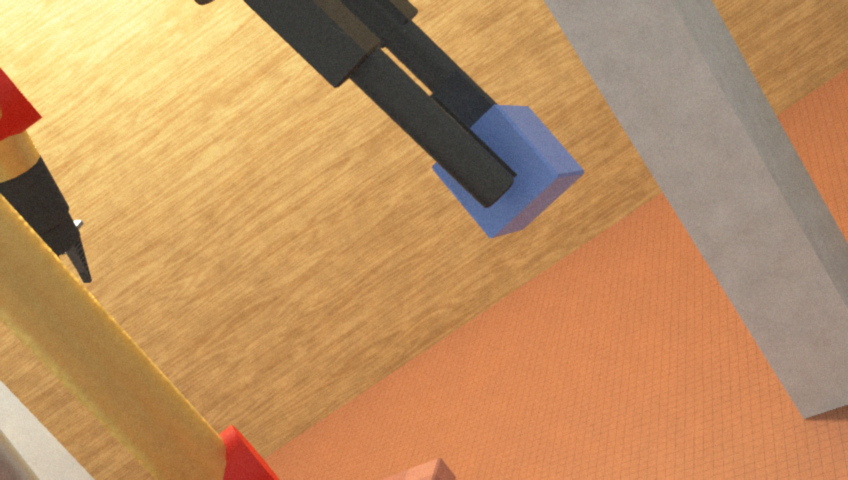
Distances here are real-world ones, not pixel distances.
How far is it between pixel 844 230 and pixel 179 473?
2150mm

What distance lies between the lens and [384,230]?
3.38m

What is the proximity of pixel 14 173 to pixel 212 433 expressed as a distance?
0.39 m

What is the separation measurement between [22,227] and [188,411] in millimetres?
220

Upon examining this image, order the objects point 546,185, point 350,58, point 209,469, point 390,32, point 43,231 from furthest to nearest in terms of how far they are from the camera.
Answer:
point 43,231 → point 209,469 → point 390,32 → point 546,185 → point 350,58

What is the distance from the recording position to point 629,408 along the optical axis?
2.57 meters

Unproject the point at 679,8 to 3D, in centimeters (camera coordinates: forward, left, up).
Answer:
(183.1, -44.5, 40.3)

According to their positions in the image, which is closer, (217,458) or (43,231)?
(217,458)

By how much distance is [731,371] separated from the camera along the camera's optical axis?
2.45 m

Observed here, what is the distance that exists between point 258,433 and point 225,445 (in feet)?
8.73

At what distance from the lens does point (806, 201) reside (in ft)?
7.03

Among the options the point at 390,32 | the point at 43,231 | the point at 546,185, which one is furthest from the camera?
the point at 43,231

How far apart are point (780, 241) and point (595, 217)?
4.835 ft

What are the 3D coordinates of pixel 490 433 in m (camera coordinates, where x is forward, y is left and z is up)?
(2.856, -0.181, -0.526)

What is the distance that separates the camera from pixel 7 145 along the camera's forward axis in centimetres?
111.5

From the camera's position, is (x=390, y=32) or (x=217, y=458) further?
(x=217, y=458)

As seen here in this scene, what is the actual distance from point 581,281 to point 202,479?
95.68 inches

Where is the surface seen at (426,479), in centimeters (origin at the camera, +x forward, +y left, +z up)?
(97.0, -0.2, -22.1)

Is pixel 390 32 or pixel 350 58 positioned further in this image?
pixel 390 32

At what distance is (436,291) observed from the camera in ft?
11.37

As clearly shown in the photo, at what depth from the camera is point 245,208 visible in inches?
130.10

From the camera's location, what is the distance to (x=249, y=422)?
3.54 m

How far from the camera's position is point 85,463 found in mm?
3522
